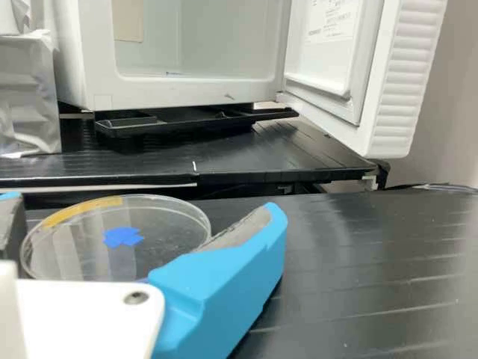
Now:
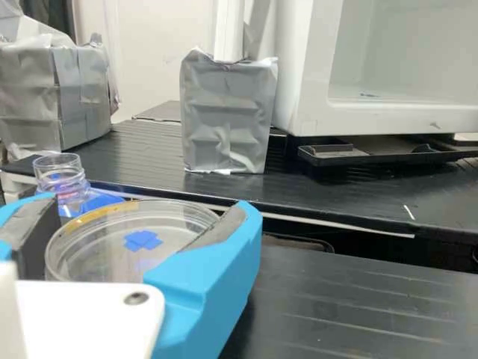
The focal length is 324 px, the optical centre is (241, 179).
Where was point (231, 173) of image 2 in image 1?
[22, 156]
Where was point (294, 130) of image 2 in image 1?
[88, 105]
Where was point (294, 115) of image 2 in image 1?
[84, 90]
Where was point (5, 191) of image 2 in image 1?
out of view
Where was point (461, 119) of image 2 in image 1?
[250, 90]
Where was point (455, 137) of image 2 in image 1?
[253, 107]
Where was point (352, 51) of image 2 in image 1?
[166, 35]
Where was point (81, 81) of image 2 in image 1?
out of view
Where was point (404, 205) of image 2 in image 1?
[193, 161]
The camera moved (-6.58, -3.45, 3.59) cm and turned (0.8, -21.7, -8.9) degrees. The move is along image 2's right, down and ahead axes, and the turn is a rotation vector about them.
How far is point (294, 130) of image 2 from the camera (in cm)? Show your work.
Same point in image 1: (88, 105)
Lens distortion: small
Corrected for the turn = (88, 105) rotated by (-0.8, 21.7, 8.9) degrees = (232, 104)
Parallax in x = 232 - 294 = -62 px
Pixels from centre = 232 - 241 = -9 px
Depth = (focal length * move right - pixels from centre * move ahead) / parallax = (324 * (-6.58) - (-9) * 3.59) / (-62) = (-2131.92 - (-32.31)) / (-62) = -2099.61 / (-62) = 33.9 cm
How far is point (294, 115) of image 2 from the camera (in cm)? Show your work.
Same point in image 1: (84, 90)
Lens distortion: small
Corrected for the turn = (84, 90) rotated by (-0.8, 21.7, 8.9) degrees = (231, 91)
Parallax in x = 231 - 294 = -63 px
Pixels from centre = 231 - 241 = -10 px
Depth = (focal length * move right - pixels from centre * move ahead) / parallax = (324 * (-6.58) - (-10) * 3.59) / (-63) = (-2131.92 - (-35.9)) / (-63) = -2096.02 / (-63) = 33.3 cm
